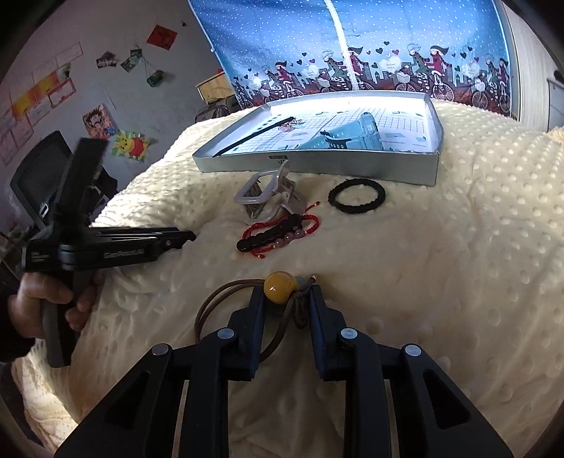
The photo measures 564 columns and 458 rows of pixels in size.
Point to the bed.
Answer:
(476, 247)

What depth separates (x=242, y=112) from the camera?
1.767 feet

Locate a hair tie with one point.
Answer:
(357, 194)

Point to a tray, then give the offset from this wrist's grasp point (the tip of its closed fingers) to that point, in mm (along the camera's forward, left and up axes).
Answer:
(317, 163), offset (82, -34, 112)

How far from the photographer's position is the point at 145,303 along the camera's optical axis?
131mm

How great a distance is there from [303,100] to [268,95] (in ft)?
2.746

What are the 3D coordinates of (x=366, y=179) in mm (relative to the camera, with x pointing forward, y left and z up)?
(195, -81, 57)

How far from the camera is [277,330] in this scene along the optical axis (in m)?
0.103

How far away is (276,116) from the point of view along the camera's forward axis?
1.398ft

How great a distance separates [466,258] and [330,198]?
128mm

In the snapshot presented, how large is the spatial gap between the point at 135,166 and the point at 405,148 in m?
2.290

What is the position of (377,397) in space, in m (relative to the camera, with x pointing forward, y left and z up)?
(0.043, -0.026, -0.044)

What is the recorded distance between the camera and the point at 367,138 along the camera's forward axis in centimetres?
19.1

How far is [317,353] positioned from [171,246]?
172mm

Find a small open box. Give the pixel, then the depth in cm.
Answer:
[364, 164], 18.5 cm

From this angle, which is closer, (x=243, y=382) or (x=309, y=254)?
(x=243, y=382)

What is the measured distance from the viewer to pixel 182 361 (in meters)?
0.063

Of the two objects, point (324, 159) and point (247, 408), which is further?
point (324, 159)

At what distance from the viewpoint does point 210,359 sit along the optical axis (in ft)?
0.197

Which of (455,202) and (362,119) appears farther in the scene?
(362,119)

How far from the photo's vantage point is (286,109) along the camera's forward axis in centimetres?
42.1
